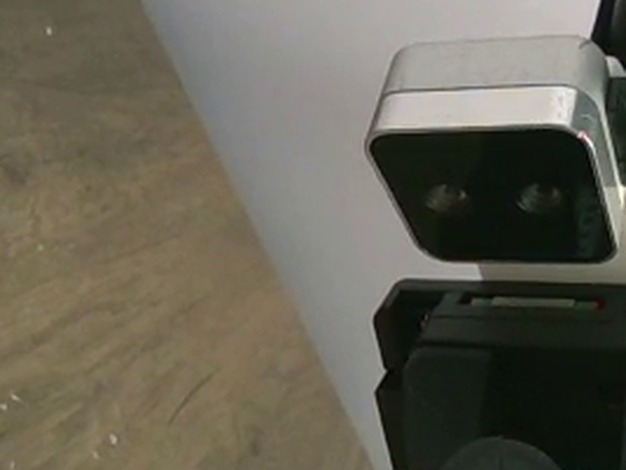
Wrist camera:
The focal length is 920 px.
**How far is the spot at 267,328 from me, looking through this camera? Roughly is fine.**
approximately 68 centimeters

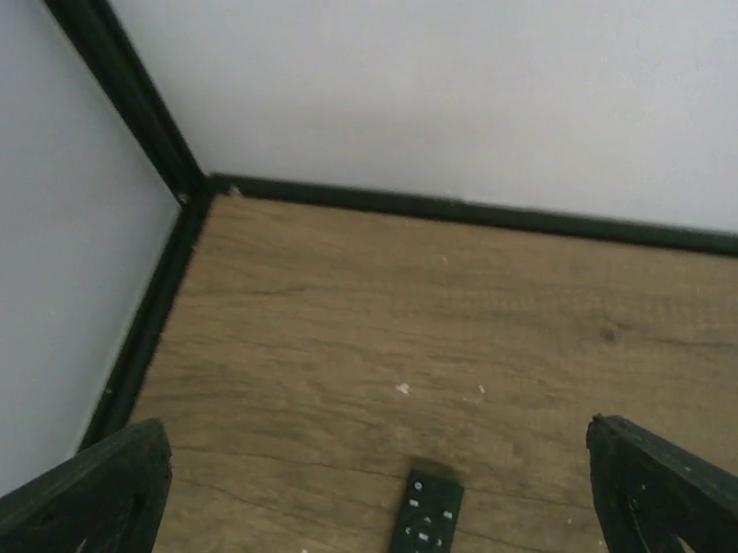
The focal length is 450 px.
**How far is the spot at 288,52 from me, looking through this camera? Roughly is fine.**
approximately 32 centimeters

